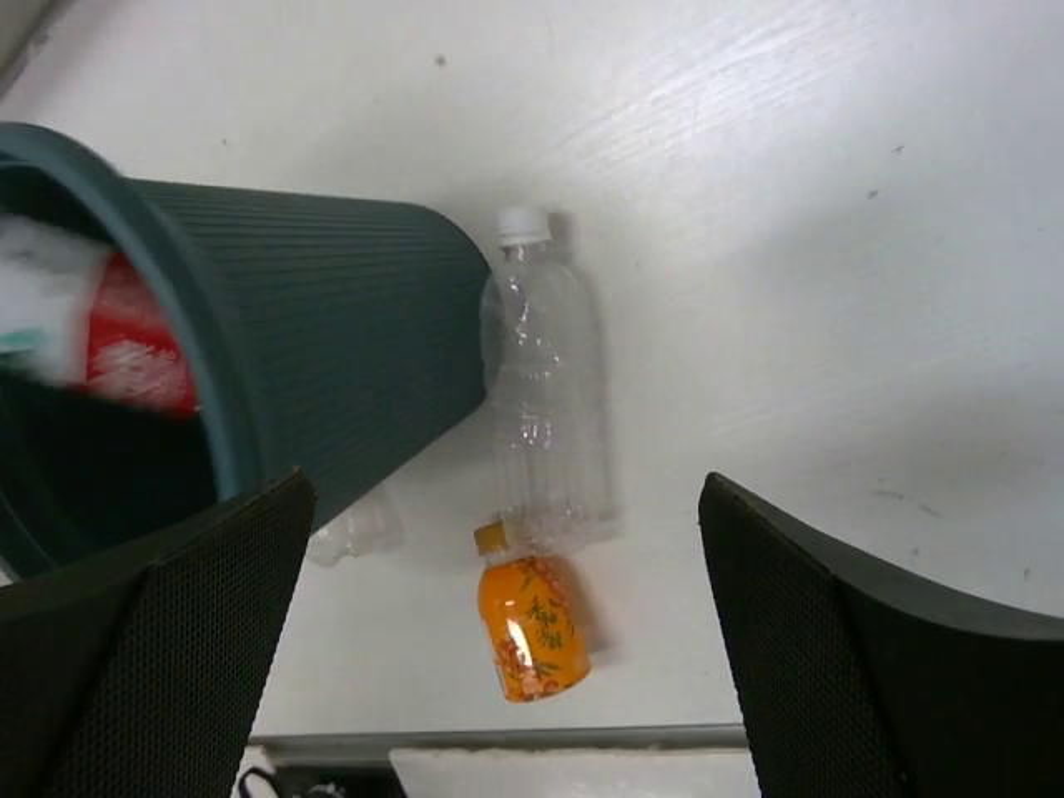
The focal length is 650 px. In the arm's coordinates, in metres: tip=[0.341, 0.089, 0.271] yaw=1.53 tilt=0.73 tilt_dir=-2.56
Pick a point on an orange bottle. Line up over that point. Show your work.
Orange bottle: at (537, 640)
Where the gripper would land: (734, 315)
Offset right in the picture ~ -0.090 m
Offset up in the picture ~ -0.210 m
Picture right, in the arm's axes = (cos(yaw), sin(yaw)) = (cos(1.53), sin(1.53)) = (0.041, 0.999)
Picture up, in the arm's axes = (-sin(yaw), cos(yaw)) = (-0.999, 0.041)
Move = offset right * picture right + offset up * picture up = -0.090 * (0.041, 0.999) + (-0.210) * (-0.999, 0.041) = (0.206, -0.099) m
Target = tip + move = (0.341, 0.089) + (0.206, -0.099) = (0.547, -0.010) m
Distance to move = sqrt(0.206**2 + (-0.099)**2) = 0.229 m
Lined up before moving (within 0.02 m)? 0.229 >= 0.02, so no
